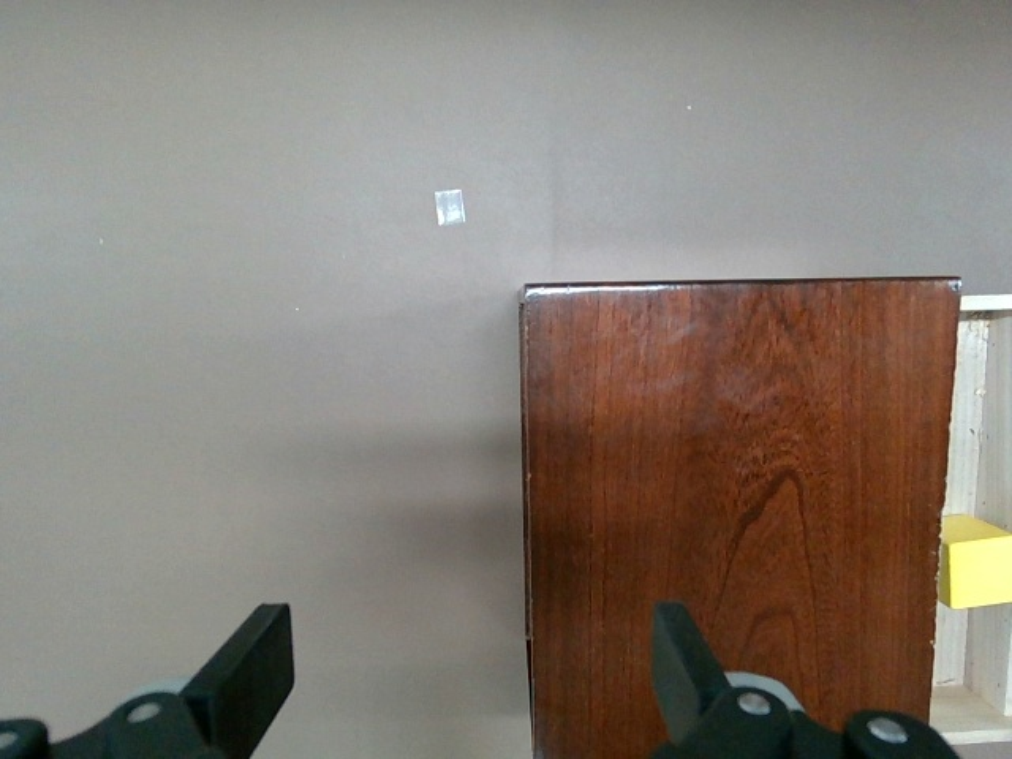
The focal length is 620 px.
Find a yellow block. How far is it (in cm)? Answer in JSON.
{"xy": [974, 577], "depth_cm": 42.2}
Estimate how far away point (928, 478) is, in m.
0.369
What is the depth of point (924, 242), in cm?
55.5
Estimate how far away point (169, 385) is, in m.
0.563
